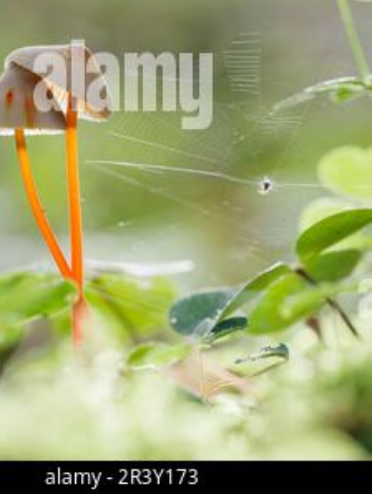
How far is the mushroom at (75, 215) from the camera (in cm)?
78.8
